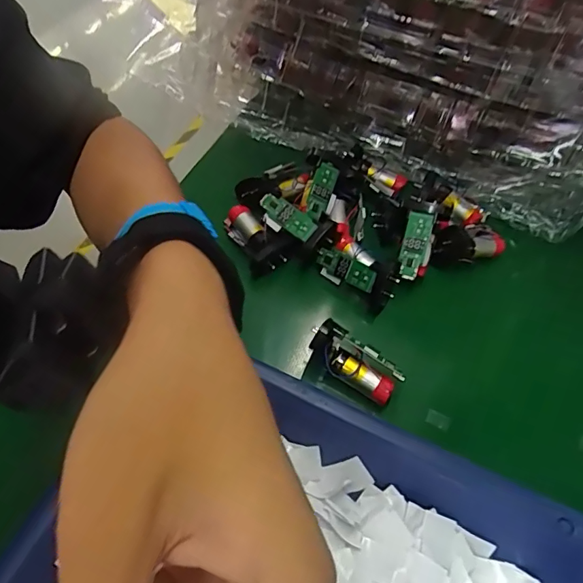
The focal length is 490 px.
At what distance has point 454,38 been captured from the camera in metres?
0.270

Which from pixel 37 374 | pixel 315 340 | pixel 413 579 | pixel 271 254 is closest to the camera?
pixel 37 374

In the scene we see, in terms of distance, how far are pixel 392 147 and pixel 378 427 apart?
8.63 inches

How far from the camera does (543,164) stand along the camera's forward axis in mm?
324

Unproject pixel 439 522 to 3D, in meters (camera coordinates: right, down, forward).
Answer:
(0.066, 0.103, 0.230)

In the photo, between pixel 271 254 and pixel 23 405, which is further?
pixel 271 254

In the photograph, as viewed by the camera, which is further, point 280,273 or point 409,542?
point 280,273

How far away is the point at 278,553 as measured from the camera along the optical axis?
0.381 ft

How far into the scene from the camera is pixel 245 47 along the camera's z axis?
363 mm

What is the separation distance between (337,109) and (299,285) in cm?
13.5

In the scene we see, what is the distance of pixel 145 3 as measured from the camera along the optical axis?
0.460 meters

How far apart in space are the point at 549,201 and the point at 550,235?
26mm

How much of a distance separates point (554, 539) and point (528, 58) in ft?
0.782

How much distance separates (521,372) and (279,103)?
39.9cm

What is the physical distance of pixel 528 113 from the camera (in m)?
0.296

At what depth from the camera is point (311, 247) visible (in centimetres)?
31.6

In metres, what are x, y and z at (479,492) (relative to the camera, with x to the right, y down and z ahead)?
(0.083, 0.088, 0.226)

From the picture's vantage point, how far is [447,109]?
323 mm

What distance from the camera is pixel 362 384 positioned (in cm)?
27.1

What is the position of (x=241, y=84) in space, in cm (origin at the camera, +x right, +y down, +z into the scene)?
(-4.1, -16.9, 38.8)

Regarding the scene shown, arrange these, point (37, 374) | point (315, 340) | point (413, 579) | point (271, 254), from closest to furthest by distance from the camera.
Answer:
point (37, 374), point (413, 579), point (315, 340), point (271, 254)

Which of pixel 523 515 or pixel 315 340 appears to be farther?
pixel 315 340

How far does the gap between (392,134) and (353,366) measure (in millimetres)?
181
